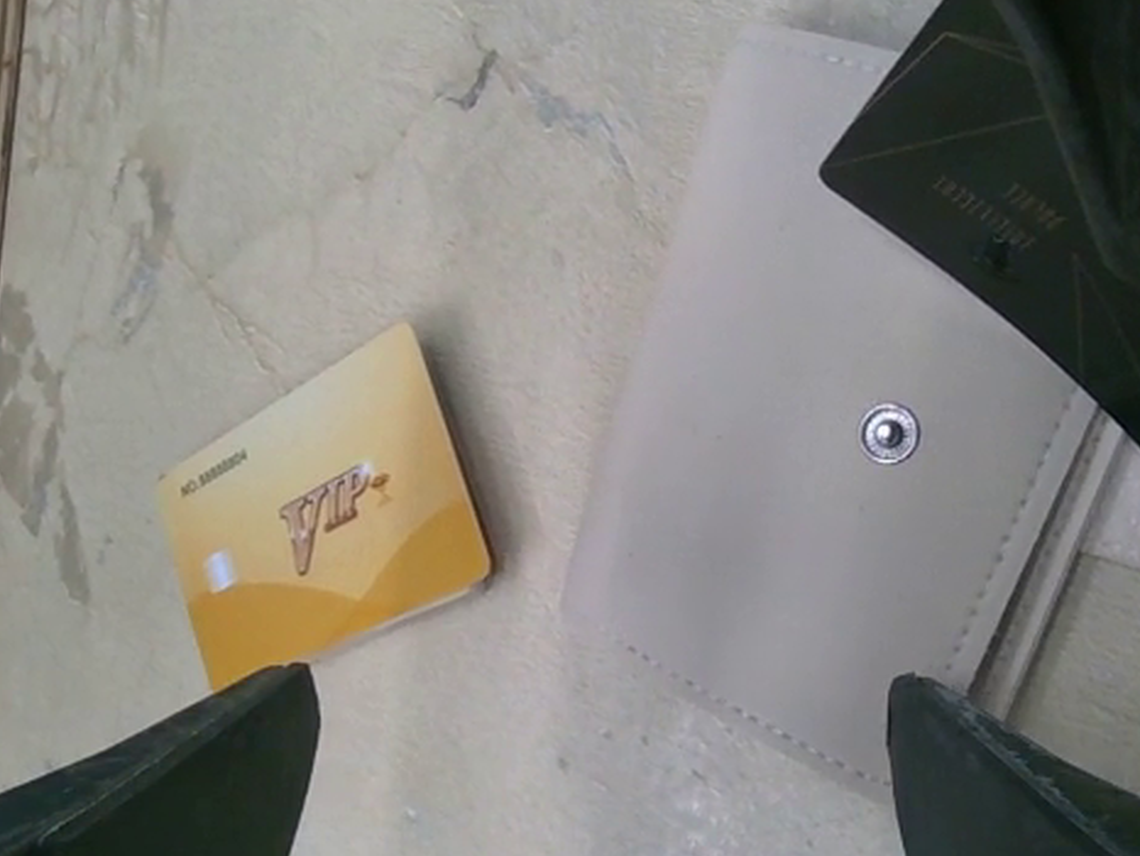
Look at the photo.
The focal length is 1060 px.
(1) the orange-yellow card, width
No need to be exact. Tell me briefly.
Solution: The orange-yellow card has a width of 5 cm.
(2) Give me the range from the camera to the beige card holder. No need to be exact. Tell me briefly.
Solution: The depth at the beige card holder is 16 cm.
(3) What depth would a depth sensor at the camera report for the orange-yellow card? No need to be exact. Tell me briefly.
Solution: The depth at the orange-yellow card is 22 cm.
